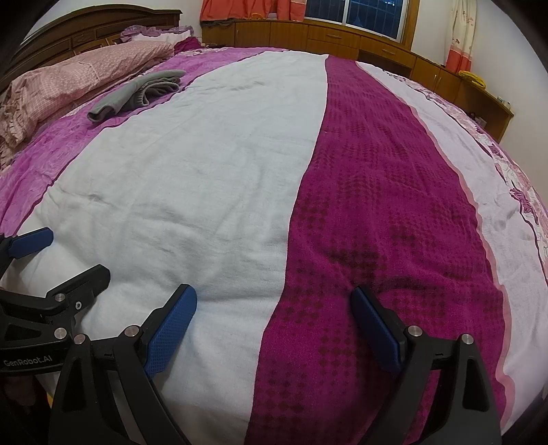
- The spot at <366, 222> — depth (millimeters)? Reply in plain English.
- From where the picture was taken, the spot at <366, 222> is about 121 mm away.
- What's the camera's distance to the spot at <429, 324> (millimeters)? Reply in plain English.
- The camera is separated from the spot at <429, 324> by 83 mm.
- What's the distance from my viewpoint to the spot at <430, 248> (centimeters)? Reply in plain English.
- The estimated depth of the spot at <430, 248> from the camera is 11.0 cm.
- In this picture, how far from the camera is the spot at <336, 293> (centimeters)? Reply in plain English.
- The range from the camera to the spot at <336, 293> is 10.2 cm.
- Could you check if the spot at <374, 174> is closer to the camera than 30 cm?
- Yes.
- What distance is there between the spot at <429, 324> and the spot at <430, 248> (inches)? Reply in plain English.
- The real-world distance between the spot at <429, 324> and the spot at <430, 248> is approximately 2.0 in.
